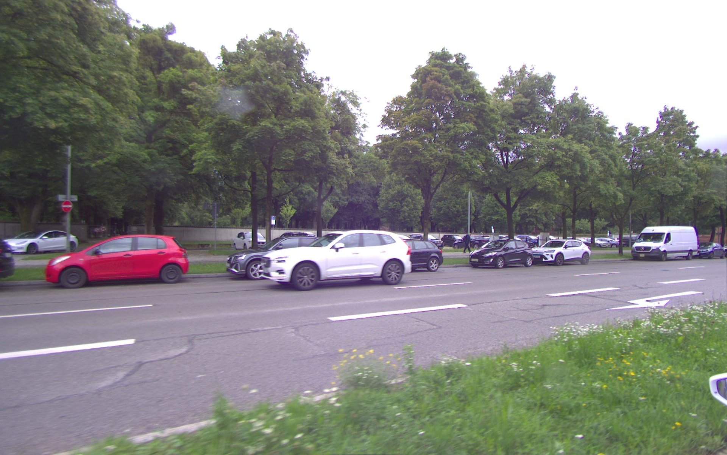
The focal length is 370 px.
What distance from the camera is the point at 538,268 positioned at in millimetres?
16718

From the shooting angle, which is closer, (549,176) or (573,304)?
(573,304)

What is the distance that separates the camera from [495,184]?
23.1m

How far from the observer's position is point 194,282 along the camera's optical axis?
10960mm

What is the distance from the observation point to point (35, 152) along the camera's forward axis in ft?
46.6

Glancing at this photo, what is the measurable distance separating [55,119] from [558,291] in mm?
14690

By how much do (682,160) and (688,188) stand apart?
257 cm

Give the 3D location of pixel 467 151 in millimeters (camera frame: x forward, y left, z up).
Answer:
(20443, -5564, 4127)

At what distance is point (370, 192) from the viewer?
6925 centimetres

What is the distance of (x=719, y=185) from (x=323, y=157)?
41.6m

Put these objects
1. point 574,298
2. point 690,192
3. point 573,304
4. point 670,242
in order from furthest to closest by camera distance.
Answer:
point 690,192
point 670,242
point 574,298
point 573,304

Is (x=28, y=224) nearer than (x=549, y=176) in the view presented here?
No

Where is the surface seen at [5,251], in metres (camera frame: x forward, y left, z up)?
(10.31, 9.99, -0.55)

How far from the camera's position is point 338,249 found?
10.7 metres

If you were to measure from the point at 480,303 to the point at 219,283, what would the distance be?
7415 millimetres

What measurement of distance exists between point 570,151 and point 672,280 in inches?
409

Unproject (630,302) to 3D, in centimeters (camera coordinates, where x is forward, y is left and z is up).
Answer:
(803, -569, -148)

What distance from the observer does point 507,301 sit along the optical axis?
8032 millimetres

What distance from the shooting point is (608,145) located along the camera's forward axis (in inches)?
1049

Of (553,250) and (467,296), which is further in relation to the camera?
(553,250)

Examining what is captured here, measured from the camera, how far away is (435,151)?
1793 cm

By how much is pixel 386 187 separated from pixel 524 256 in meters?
37.4

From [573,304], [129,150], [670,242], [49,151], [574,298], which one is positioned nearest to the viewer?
[573,304]
